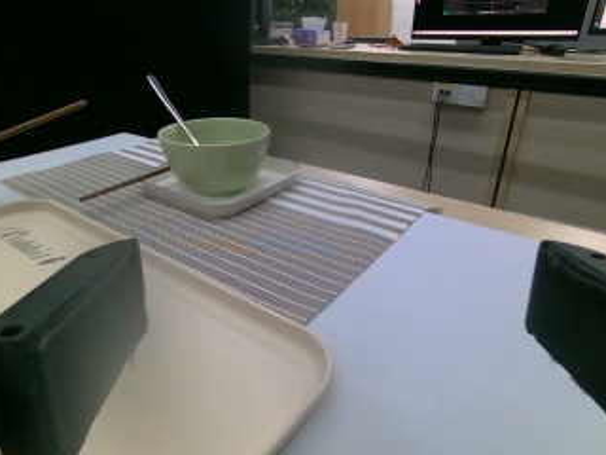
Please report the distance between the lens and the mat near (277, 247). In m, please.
0.36m.
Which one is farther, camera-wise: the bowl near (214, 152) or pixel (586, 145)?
Pixel (586, 145).
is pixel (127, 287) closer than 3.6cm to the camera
No.
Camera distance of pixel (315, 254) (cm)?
35cm.
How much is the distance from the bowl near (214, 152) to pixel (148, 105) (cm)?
86cm.
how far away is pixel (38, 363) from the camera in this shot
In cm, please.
6cm.
